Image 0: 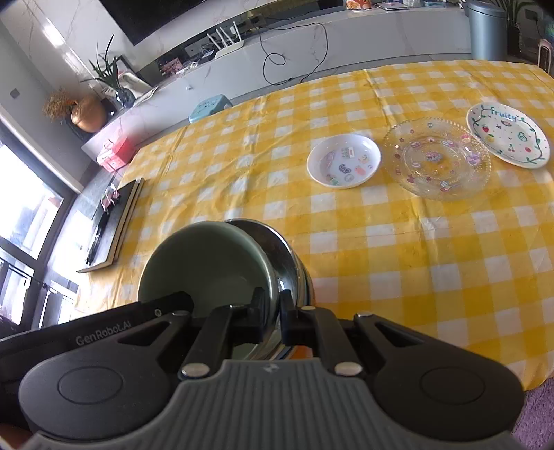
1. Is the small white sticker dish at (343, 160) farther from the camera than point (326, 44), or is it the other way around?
point (326, 44)
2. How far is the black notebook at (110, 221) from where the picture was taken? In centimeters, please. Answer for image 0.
45.9
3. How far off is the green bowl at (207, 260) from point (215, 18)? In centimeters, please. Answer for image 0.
175.5
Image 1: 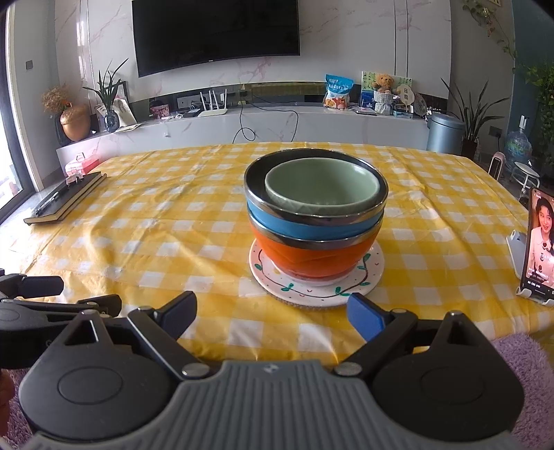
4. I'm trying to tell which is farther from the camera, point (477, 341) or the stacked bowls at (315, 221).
stacked bowls at (315, 221)
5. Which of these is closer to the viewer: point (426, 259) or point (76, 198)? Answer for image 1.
point (426, 259)
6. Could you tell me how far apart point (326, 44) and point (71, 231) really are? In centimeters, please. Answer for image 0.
233.0
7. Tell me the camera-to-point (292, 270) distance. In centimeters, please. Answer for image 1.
22.6
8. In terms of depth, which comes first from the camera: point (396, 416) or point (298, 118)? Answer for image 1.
point (396, 416)
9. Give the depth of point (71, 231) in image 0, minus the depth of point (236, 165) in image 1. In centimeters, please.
118.6
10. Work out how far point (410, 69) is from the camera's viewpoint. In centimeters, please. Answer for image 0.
38.7
